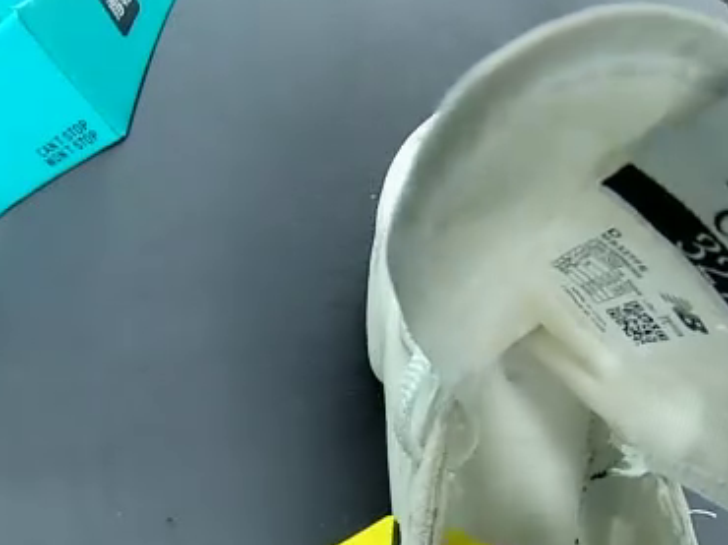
Looking at the point at 451,63 and the point at 264,237, the camera sits closer to the point at 264,237.
Depth-wise, of the point at 496,477 and the point at 447,12, the nearer is the point at 496,477.
In camera coordinates, the point at 199,83 has a depth of 26.8 cm.
The point at 264,335 lies at roughly 19.0 cm from the camera.
A string stretched from the point at 447,12 to the point at 264,335 would measure 26.7 cm.
The point at 315,390 lies at roughly 17.8 cm from the camera.
